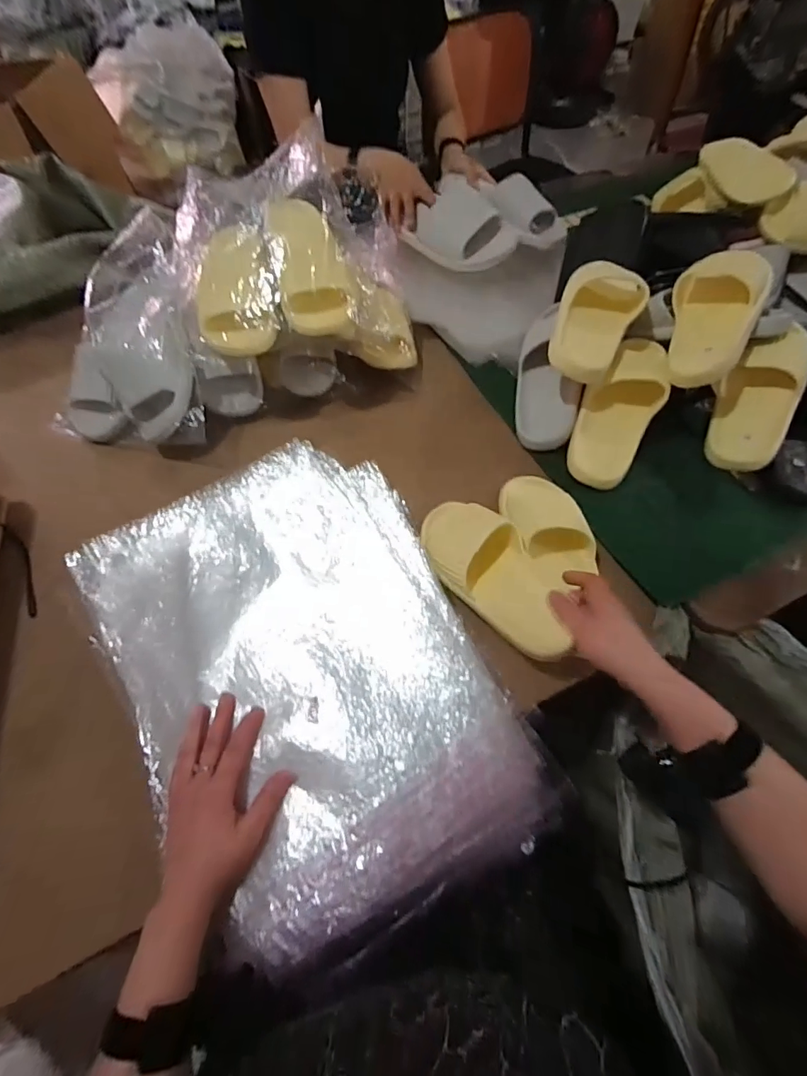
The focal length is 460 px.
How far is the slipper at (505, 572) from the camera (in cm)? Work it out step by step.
Edges: (449, 502), (541, 661)
True size across the view ~ 21.7 cm
Apparent size = sqrt((541 - 449)**2 + (661 - 502)**2) = 184 px
Depth = focal length * true size / apparent size = 460 * 21.7 / 184 = 54.2 cm
